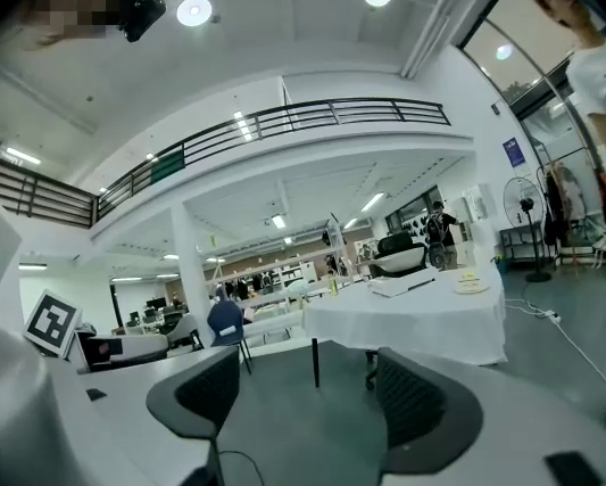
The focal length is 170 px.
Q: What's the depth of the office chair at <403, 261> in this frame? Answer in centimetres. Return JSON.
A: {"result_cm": 86.1}
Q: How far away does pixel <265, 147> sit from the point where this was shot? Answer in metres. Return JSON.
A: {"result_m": 2.232}
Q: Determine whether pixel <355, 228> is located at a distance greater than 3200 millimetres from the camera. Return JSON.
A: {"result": true}
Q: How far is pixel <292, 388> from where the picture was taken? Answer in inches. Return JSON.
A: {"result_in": 46.4}
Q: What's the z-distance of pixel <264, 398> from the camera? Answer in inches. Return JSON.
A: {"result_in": 42.7}
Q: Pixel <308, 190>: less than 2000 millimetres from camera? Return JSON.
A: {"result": false}
